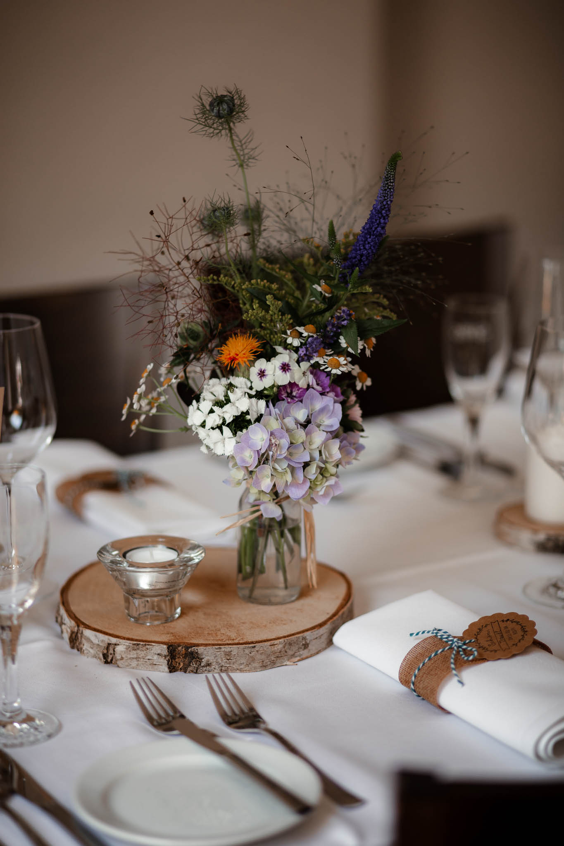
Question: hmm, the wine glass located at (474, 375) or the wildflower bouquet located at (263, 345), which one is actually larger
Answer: the wildflower bouquet

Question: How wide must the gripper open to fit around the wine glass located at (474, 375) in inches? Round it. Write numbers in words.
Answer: two inches

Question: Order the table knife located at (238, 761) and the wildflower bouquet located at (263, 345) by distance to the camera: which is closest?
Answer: the table knife

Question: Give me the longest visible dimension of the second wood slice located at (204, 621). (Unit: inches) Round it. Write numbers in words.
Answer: eight inches

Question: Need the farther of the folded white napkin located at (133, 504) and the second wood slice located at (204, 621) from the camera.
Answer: the folded white napkin

